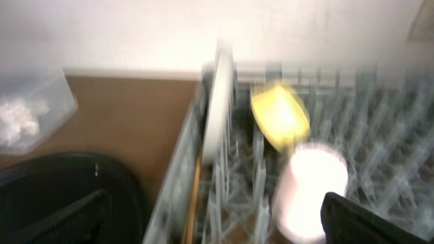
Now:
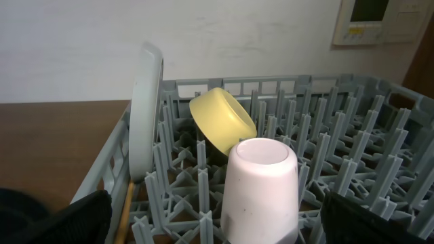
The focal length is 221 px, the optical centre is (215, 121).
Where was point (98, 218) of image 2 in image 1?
on the gripper
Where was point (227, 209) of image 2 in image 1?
[279, 204]
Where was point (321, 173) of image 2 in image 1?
[370, 180]
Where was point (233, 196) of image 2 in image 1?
[287, 198]
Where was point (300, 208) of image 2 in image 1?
hidden
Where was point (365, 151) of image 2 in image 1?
[425, 164]
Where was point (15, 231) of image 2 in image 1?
[116, 188]
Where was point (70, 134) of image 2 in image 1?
[143, 110]
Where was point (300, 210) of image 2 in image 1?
hidden
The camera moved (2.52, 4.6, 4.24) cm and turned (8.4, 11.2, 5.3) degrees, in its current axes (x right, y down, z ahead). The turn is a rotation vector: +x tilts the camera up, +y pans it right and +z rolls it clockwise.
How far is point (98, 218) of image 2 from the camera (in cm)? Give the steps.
In image 1: it moves with the camera, so can't triangulate
Estimated depth: about 8.5 cm
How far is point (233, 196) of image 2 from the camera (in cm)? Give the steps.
In image 1: (287, 198)
Lens distortion: small
Corrected for the turn = (287, 198) rotated by (-8.4, -11.2, -5.3) degrees = (253, 227)
Parallax in y = 227 - 196 = 31 px
Pixels from centre = 227 - 121 = 106 px
Depth = (focal length * move down - pixels from centre * move ahead) / parallax = (221 * 4.6 - 106 * 4.24) / 31 = (1016.6 - 449.44) / 31 = 567.16 / 31 = 18.3 cm
